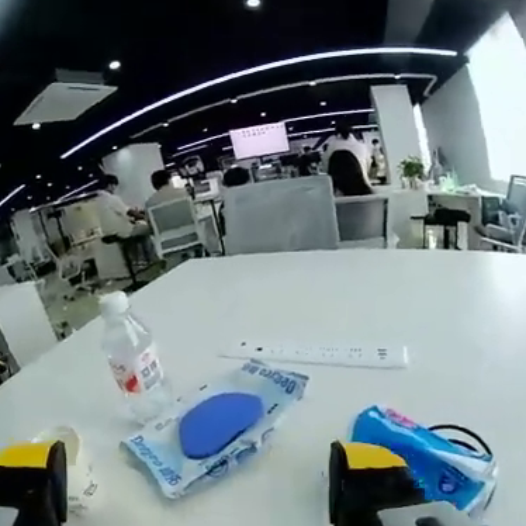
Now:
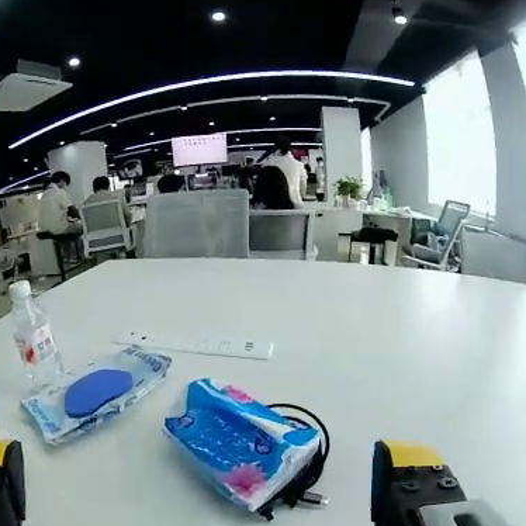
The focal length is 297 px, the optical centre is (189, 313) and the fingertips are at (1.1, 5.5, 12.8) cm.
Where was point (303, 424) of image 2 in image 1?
[470, 448]
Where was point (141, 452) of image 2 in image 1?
[289, 497]
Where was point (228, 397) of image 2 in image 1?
[406, 428]
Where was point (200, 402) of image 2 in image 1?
[372, 437]
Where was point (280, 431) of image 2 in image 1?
[477, 468]
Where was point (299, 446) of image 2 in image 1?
[490, 482]
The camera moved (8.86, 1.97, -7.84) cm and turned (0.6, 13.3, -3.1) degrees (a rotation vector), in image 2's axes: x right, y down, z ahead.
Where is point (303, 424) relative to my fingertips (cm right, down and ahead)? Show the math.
Same point in image 1: (470, 448)
Lens distortion: too large to triangulate
Depth ~ 32.8 cm
Right of the camera ~ 14.0 cm
Down from the camera ~ 13.6 cm
Offset = (right, down, depth) - fingertips = (14.0, 13.6, 32.8) - (1.1, 5.5, 12.8) = (12.9, 8.1, 20.0) cm
Between the fingers? no
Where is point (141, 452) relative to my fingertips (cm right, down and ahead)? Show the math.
Same point in image 1: (289, 497)
Lens distortion: too large to triangulate
Depth ~ 32.6 cm
Right of the camera ~ -5.8 cm
Down from the camera ~ 16.7 cm
Offset = (right, down, depth) - fingertips = (-5.8, 16.7, 32.6) - (1.1, 5.5, 12.8) = (-6.9, 11.2, 19.8) cm
Between the fingers? no
